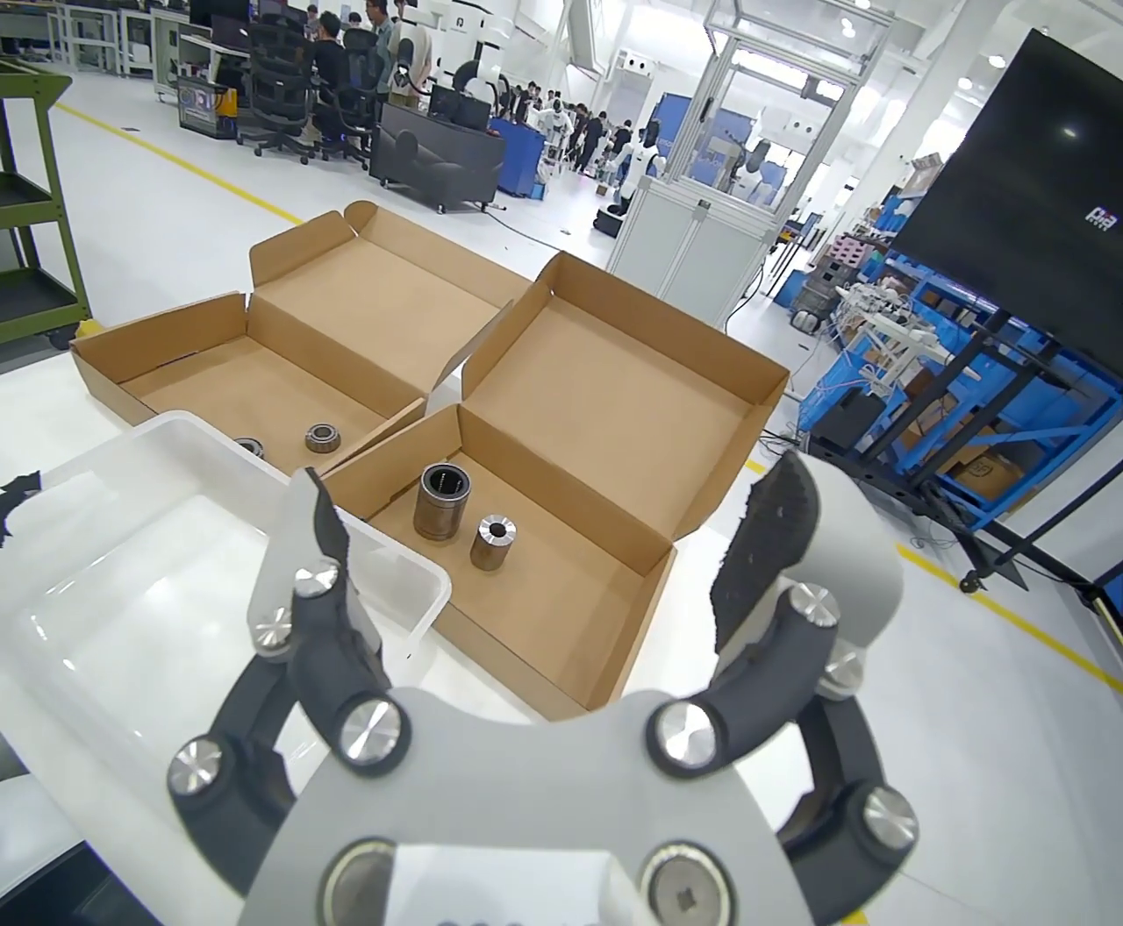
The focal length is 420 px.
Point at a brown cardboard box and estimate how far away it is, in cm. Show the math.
Pixel: (606, 423)
Opposite edges: (445, 636), (635, 288)
Apparent size = sqrt((635 - 445)^2 + (636 - 288)^2) = 396 px
Physical size: about 43.8 cm
Distance = focal length * physical size / apparent size = 420 * 43.8 / 396 = 46.5 cm
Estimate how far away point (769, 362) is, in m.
0.469
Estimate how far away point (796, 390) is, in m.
2.752
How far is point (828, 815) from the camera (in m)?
0.061
